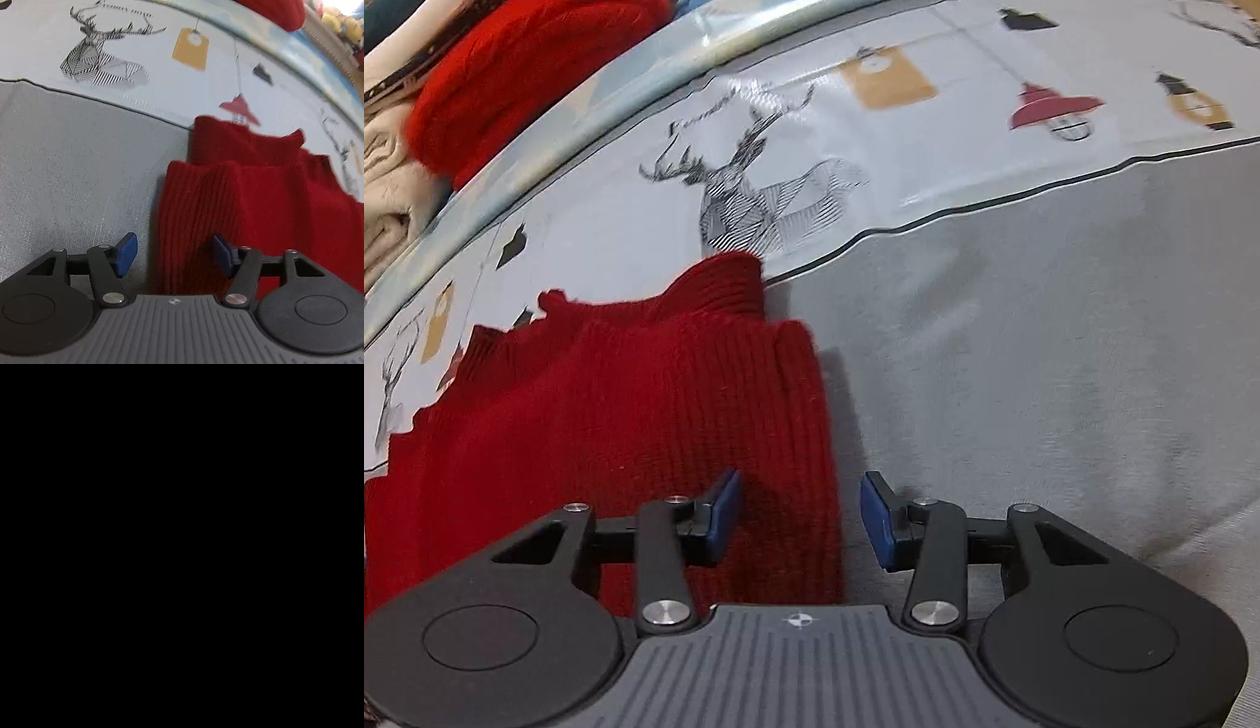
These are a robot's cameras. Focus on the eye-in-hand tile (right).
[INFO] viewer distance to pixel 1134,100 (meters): 0.233
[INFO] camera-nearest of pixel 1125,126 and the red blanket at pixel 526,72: pixel 1125,126
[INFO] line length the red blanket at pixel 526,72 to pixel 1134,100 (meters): 0.849
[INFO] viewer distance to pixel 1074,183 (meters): 0.222
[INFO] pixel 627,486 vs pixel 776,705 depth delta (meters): 0.127
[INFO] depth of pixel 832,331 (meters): 0.233
